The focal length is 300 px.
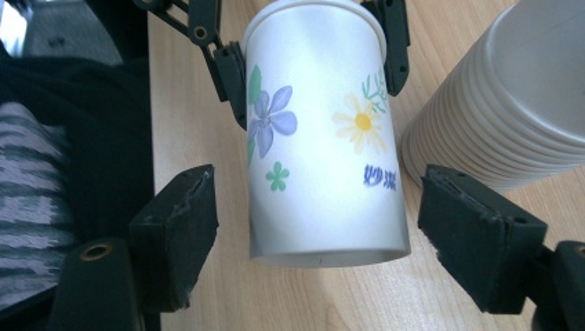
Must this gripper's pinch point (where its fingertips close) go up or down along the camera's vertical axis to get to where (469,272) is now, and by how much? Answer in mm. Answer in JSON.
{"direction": "down", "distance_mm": 20}

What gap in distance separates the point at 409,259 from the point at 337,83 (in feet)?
0.46

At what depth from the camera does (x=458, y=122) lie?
5.66 inches

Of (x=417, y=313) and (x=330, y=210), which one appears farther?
(x=417, y=313)

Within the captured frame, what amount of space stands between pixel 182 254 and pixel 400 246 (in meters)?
0.06

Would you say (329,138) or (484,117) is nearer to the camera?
(329,138)

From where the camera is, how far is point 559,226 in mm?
194

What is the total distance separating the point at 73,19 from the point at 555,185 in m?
1.31

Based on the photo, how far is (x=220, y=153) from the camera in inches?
8.37

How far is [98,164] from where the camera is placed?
0.800 ft

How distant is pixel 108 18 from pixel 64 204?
1.015 feet

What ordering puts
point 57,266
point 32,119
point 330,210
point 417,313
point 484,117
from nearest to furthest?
point 330,210 < point 484,117 < point 417,313 < point 57,266 < point 32,119

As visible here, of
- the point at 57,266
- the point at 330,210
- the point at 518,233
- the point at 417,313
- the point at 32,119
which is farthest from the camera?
the point at 32,119

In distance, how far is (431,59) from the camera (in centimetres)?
23.8

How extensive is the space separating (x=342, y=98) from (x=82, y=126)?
25.4 cm

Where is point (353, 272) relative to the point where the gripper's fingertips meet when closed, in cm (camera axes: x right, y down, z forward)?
(3.0, 6.0, 7.3)

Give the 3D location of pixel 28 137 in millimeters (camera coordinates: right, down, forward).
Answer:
(-196, -21, 221)

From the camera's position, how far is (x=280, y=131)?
0.09 metres

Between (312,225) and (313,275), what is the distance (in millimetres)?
113

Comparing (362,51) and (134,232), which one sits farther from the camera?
(362,51)

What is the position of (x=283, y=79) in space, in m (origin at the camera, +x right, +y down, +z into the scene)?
(-0.003, -0.028, 0.097)

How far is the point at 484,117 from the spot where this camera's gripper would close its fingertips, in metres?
0.08

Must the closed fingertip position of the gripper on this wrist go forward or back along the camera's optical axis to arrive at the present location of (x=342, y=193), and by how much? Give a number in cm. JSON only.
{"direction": "back", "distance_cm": 2.7}

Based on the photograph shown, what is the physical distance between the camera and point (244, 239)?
0.634 ft

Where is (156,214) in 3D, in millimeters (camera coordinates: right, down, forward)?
(-30, 11, 66)

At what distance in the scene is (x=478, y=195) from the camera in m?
0.08

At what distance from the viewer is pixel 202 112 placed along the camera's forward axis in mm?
224
